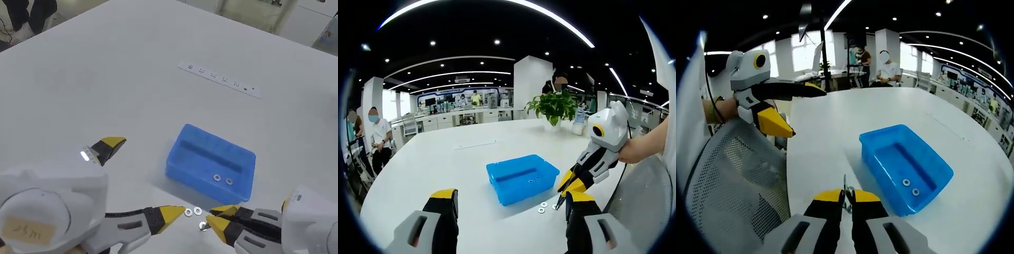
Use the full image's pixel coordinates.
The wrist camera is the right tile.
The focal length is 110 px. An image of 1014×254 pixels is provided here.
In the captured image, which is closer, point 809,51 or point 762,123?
point 762,123

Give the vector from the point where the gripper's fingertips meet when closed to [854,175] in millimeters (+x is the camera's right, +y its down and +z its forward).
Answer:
(11, 16, 72)

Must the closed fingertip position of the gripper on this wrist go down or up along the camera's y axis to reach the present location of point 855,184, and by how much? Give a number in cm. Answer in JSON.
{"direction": "down", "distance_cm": 2.8}

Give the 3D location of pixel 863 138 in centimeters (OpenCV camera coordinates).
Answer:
(3.0, 0.9, 20.4)

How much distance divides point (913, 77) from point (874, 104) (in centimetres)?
280.3

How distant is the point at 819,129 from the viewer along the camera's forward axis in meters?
0.327

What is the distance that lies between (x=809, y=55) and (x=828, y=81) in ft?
11.553

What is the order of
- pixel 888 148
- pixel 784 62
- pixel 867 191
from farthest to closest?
1. pixel 784 62
2. pixel 888 148
3. pixel 867 191

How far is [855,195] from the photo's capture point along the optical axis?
8.6cm

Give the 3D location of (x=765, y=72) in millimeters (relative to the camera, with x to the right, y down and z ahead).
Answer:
(-142, -108, 135)

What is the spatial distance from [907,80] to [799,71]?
3.565 m

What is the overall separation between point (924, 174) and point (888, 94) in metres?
0.570

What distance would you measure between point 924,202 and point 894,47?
4243mm

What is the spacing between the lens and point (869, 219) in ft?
0.176

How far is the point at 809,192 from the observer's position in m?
0.169

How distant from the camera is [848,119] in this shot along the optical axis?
37.1 cm

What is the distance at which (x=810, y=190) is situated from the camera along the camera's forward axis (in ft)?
0.566

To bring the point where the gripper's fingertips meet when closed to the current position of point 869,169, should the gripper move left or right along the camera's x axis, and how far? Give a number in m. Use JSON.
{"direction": "right", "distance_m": 0.041}

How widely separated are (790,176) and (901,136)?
0.857 ft

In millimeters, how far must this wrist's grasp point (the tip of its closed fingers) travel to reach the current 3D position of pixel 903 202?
75

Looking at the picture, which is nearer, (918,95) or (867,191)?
(867,191)

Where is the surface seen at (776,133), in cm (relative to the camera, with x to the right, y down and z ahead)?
(-7.2, -0.1, 9.8)

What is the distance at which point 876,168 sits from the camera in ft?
0.573

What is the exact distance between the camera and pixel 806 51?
9.728ft

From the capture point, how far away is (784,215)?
0.422 feet

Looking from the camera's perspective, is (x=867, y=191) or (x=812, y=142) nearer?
(x=867, y=191)

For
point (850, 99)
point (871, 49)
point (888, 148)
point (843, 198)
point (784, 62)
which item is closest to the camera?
point (843, 198)
